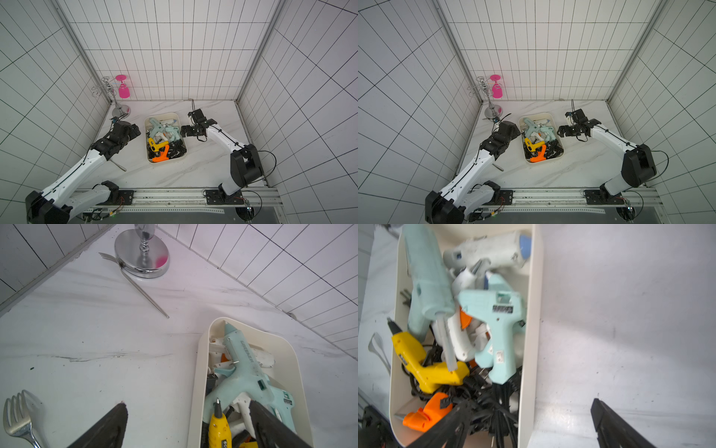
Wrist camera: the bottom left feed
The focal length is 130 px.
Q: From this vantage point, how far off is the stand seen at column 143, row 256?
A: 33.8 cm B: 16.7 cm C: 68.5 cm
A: A
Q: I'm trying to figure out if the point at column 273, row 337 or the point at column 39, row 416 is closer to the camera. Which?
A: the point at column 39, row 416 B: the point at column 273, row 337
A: A
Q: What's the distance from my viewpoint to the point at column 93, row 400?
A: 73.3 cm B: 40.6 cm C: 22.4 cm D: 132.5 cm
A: C
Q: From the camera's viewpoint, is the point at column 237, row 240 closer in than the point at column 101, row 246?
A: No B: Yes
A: A
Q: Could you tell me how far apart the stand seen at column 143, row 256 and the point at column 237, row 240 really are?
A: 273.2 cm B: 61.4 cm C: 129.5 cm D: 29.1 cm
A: D
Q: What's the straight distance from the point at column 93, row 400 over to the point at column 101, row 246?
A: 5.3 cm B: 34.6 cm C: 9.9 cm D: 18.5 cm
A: B
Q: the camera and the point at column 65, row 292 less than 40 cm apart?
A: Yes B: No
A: A
